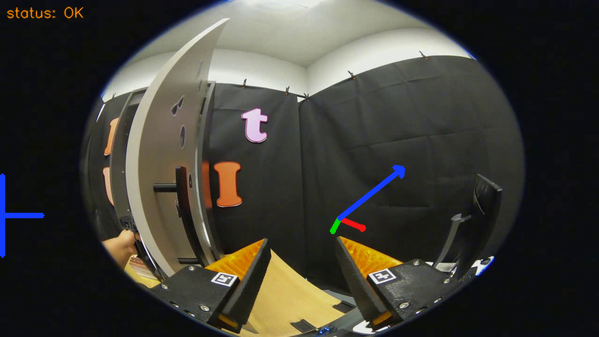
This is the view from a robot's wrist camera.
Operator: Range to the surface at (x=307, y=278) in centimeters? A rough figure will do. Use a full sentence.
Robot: The surface at (x=307, y=278) has a depth from the camera of 103 centimetres.
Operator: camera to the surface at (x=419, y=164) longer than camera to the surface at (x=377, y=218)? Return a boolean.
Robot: False
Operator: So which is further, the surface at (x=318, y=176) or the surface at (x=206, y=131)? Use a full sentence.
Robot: When the surface at (x=318, y=176) and the surface at (x=206, y=131) are compared by camera distance, the farther is the surface at (x=318, y=176).
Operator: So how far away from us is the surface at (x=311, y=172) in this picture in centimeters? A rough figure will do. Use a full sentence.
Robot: Measured from the camera, the surface at (x=311, y=172) is 104 centimetres away.
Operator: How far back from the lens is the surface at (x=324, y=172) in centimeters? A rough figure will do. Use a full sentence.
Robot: Relative to the camera, the surface at (x=324, y=172) sits at a depth of 98 centimetres.
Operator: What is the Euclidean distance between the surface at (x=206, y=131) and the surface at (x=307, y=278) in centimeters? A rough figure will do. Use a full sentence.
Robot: The surface at (x=206, y=131) and the surface at (x=307, y=278) sit about 146 centimetres from each other.
